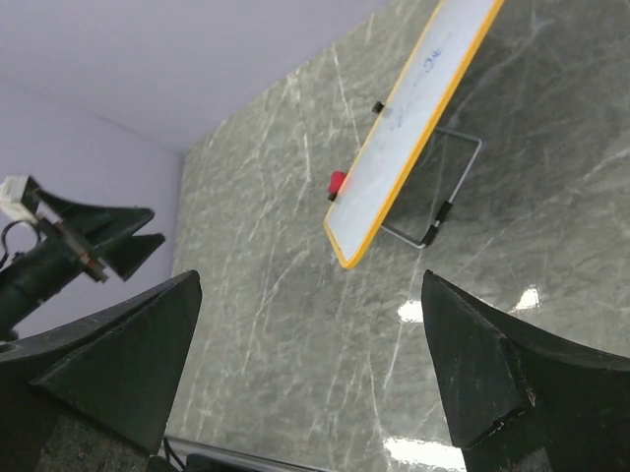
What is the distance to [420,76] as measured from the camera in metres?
0.41

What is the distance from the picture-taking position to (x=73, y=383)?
0.07 meters

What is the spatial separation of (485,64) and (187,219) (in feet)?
2.41

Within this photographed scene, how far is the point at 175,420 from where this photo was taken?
786 millimetres

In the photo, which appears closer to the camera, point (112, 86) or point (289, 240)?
point (289, 240)

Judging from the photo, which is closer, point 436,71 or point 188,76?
point 436,71

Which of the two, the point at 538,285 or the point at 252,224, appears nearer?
the point at 538,285

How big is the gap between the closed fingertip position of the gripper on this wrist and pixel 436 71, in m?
0.28

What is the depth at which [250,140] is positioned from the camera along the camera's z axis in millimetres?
833

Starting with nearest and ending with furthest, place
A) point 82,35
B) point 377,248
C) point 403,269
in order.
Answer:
1. point 403,269
2. point 377,248
3. point 82,35

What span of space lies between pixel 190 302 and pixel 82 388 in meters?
0.06

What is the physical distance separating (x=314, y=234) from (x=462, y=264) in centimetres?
25.4

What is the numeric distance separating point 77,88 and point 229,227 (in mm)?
466

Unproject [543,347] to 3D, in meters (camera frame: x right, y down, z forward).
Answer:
(0.046, 0.023, 0.079)

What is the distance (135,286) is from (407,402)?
70.1 centimetres

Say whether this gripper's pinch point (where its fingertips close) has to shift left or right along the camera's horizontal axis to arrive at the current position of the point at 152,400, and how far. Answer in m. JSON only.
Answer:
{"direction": "left", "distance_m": 0.043}

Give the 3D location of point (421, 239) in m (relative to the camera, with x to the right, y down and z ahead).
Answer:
(0.127, 0.007, 0.493)

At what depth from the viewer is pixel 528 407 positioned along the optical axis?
71mm

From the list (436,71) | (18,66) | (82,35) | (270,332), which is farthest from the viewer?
(18,66)

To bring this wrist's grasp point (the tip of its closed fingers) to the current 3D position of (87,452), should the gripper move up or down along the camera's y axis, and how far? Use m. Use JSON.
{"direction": "down", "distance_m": 0.028}

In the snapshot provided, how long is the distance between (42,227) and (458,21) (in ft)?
1.60

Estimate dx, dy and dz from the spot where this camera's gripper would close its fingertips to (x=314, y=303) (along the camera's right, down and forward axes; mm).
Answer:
(-7, 88, 446)

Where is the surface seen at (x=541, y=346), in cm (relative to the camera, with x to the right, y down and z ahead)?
(4.6, 2.3, 8.0)

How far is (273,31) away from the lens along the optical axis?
70.4cm

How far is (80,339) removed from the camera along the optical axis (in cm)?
8.1

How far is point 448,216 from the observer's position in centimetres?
47.5

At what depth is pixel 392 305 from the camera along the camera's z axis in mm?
501
